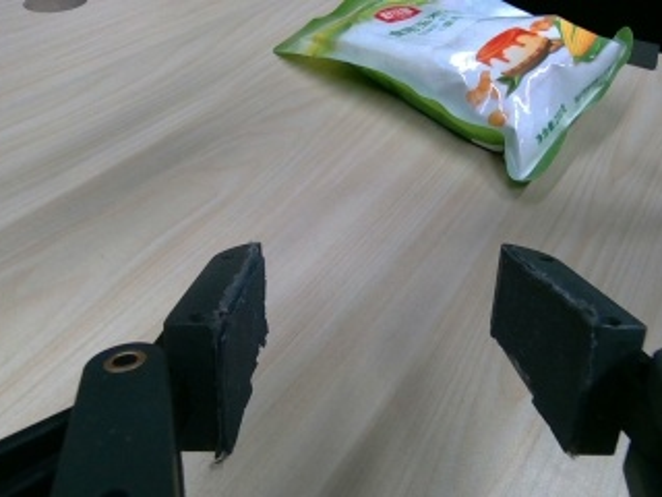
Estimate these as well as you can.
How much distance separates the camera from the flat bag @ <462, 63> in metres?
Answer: approximately 0.255 m
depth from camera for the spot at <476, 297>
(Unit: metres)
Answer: approximately 0.192 m
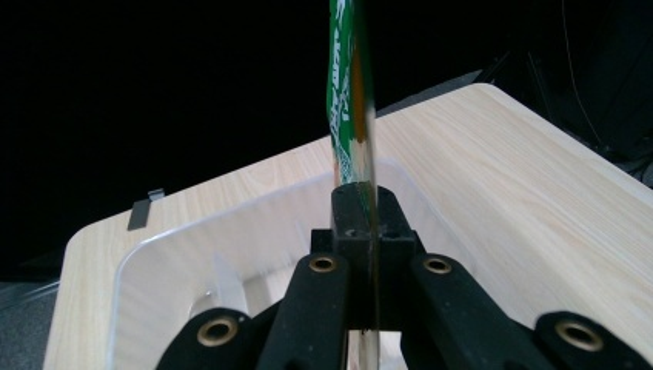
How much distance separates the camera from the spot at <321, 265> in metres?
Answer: approximately 0.073 m
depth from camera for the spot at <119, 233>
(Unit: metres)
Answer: approximately 0.397 m
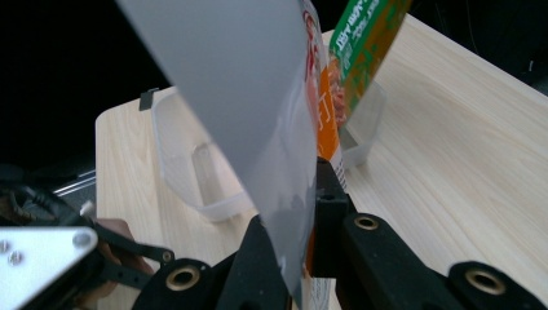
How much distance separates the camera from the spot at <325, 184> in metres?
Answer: approximately 0.086 m
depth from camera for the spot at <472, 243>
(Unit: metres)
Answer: approximately 0.276 m
